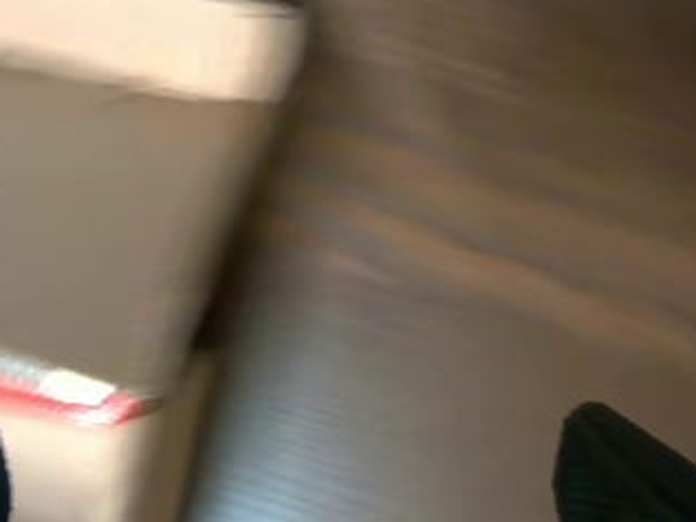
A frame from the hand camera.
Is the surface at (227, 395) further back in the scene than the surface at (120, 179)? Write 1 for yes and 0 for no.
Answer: 1
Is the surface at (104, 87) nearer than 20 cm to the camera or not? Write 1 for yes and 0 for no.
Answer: 0
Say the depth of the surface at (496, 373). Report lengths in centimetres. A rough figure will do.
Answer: The surface at (496, 373) is at a depth of 28 cm.
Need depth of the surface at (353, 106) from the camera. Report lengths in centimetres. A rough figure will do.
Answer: Relative to the camera, the surface at (353, 106) sits at a depth of 27 cm.
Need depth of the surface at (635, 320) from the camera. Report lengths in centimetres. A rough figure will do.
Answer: The surface at (635, 320) appears at a camera distance of 27 cm.
